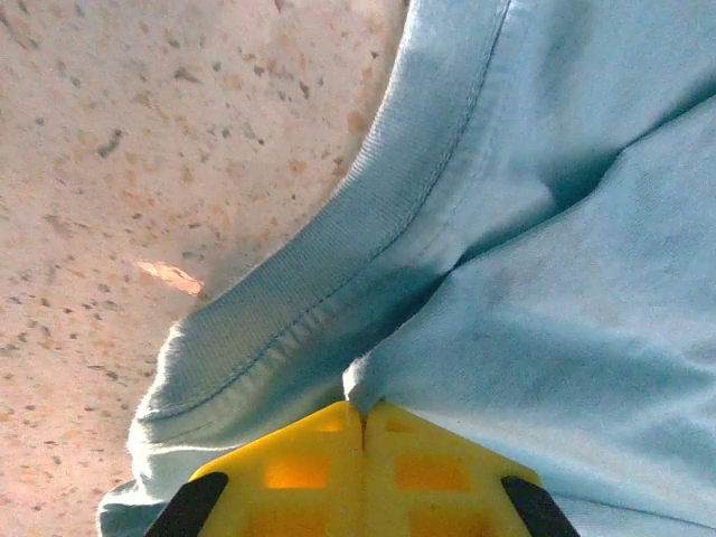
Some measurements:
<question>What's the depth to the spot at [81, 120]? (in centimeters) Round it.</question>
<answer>Around 10 cm.</answer>
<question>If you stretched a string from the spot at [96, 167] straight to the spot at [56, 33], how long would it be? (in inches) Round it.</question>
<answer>Straight line: 1 in.</answer>
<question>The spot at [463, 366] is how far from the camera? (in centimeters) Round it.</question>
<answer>It's roughly 11 cm from the lens.</answer>
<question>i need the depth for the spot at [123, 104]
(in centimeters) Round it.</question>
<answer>It's roughly 10 cm from the lens.</answer>
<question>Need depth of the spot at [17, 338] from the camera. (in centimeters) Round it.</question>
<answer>Looks like 12 cm.</answer>
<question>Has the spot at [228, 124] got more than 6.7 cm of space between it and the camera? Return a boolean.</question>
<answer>True</answer>
